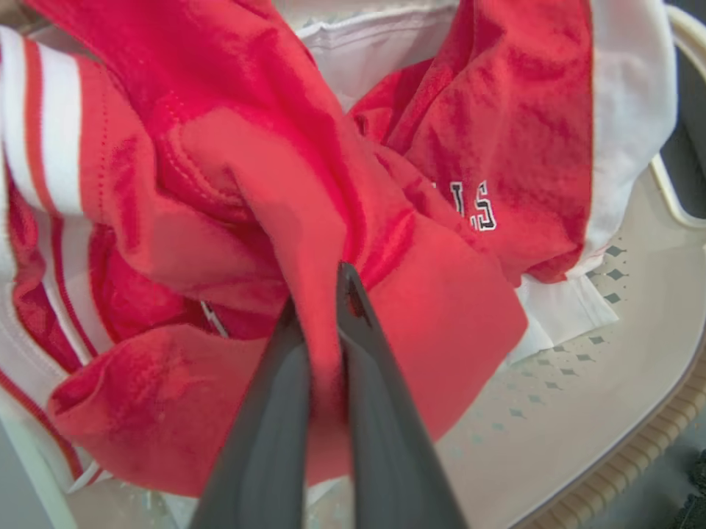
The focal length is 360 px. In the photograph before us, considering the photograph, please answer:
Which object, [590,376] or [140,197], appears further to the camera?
[590,376]

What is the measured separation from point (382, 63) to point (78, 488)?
227mm

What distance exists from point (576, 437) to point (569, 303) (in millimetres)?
86

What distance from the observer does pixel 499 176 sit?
0.169 meters

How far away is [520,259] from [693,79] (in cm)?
10.5

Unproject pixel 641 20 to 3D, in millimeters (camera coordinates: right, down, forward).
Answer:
(101, -85, 126)

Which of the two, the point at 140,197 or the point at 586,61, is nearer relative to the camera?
the point at 140,197

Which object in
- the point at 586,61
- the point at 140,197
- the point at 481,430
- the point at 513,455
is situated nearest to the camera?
the point at 140,197

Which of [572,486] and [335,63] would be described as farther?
[335,63]

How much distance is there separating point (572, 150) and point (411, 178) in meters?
0.067

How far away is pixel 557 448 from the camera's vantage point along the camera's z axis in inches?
6.68

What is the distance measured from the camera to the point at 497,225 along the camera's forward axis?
179mm

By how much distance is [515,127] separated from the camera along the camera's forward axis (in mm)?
157

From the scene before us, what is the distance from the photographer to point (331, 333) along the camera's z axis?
84 millimetres

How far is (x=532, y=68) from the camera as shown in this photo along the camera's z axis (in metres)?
0.143

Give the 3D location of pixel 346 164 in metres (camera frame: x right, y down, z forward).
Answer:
(-0.002, -0.032, 0.113)

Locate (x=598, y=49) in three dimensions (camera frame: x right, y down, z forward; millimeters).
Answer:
(92, -81, 137)

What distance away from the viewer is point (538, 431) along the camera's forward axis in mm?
182

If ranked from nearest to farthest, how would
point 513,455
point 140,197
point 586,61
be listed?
point 140,197
point 586,61
point 513,455

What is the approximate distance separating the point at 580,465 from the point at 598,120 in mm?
143

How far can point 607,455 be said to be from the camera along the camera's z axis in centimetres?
15.9

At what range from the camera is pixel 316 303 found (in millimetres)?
86

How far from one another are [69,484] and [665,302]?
0.892 feet
